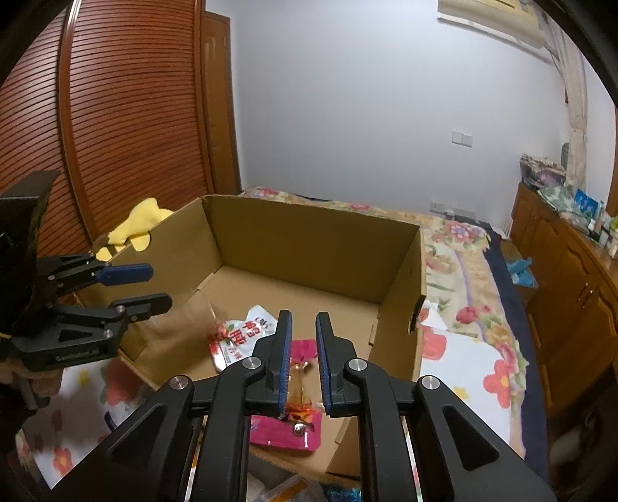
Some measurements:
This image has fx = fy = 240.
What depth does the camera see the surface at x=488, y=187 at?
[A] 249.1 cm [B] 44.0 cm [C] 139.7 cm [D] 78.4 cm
[C] 139.7 cm
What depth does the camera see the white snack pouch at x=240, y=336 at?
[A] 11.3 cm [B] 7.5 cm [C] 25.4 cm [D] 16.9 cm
[C] 25.4 cm
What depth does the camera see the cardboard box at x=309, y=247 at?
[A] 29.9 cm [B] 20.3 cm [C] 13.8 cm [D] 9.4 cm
[A] 29.9 cm
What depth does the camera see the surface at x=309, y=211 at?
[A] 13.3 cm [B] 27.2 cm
[B] 27.2 cm
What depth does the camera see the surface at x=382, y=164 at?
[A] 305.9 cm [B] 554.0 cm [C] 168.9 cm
[C] 168.9 cm
